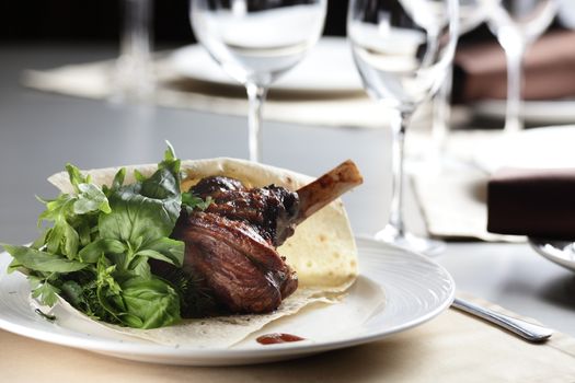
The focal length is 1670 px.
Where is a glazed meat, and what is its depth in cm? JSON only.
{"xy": [252, 238], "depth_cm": 107.0}
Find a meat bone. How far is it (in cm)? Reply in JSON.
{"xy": [326, 188], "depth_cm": 113.0}
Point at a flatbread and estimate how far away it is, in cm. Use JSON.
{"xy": [300, 252], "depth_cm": 118.5}
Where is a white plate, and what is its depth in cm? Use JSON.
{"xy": [301, 77], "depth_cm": 204.8}
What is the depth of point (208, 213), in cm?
107.5
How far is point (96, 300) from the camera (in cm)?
103.5
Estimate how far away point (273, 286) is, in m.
1.07
